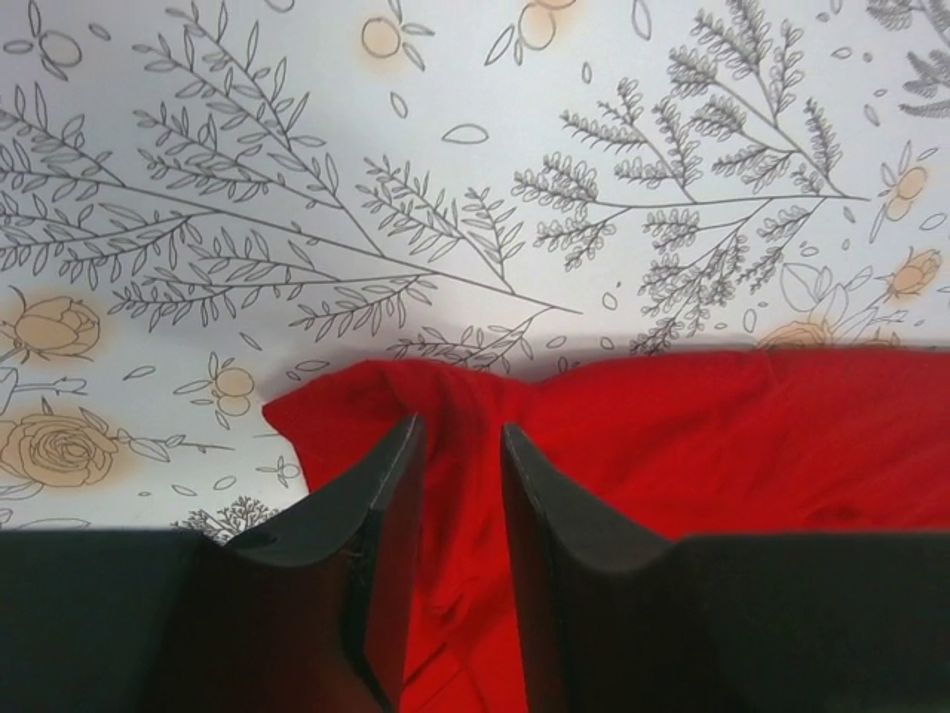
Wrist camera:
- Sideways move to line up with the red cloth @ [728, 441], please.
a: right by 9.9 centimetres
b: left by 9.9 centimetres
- a
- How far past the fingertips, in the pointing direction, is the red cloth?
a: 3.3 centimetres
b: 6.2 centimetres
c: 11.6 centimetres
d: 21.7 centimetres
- a
